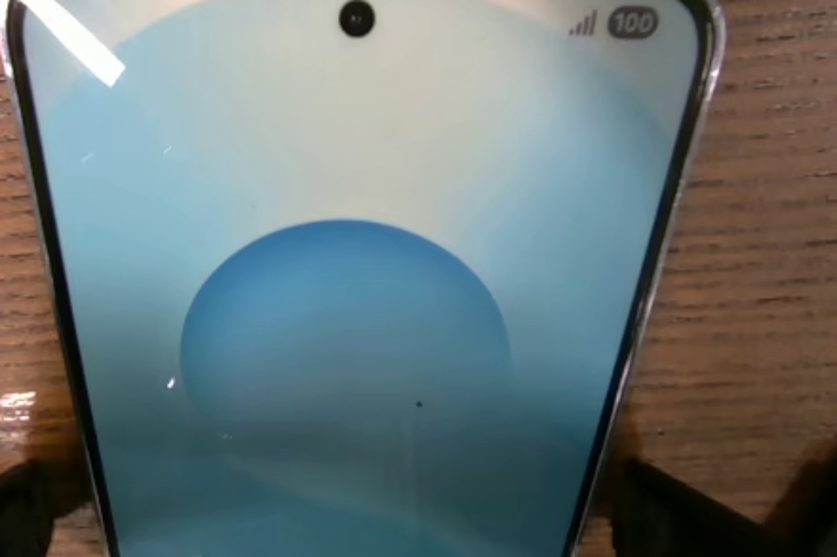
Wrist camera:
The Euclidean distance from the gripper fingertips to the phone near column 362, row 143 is 5.6 cm.
